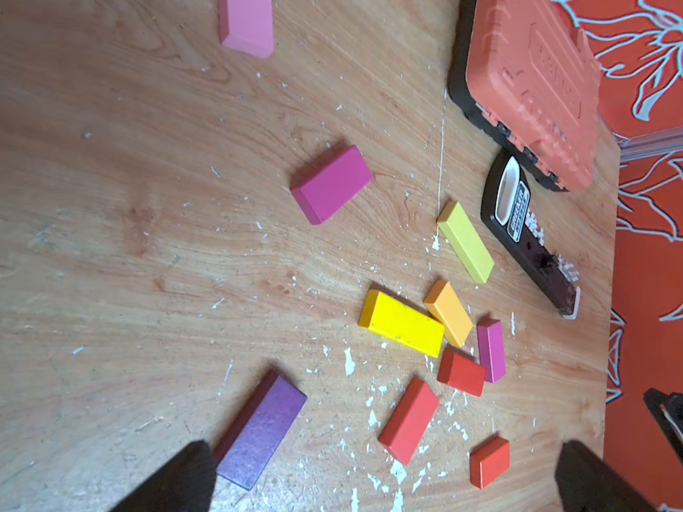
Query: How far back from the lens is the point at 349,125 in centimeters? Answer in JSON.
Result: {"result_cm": 28.4}
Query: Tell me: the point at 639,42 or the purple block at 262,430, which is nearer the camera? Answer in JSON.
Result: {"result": "purple block at 262,430"}
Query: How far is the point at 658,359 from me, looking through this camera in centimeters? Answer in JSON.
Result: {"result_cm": 61.9}
